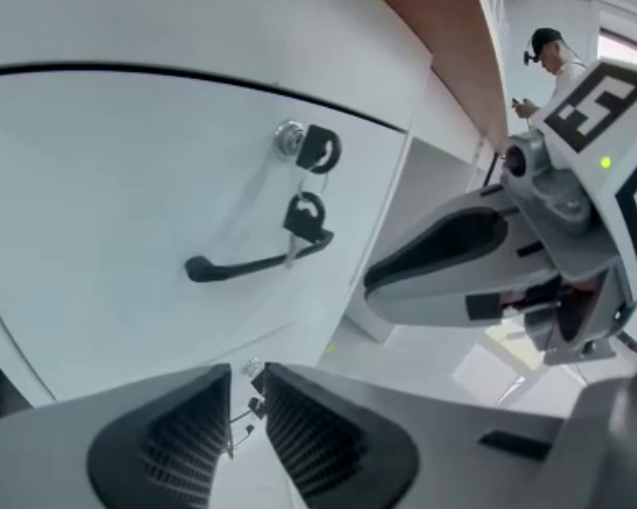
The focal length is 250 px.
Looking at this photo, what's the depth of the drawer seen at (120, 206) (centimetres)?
7.7 cm
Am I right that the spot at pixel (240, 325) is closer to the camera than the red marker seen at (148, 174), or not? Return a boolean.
No red marker visible
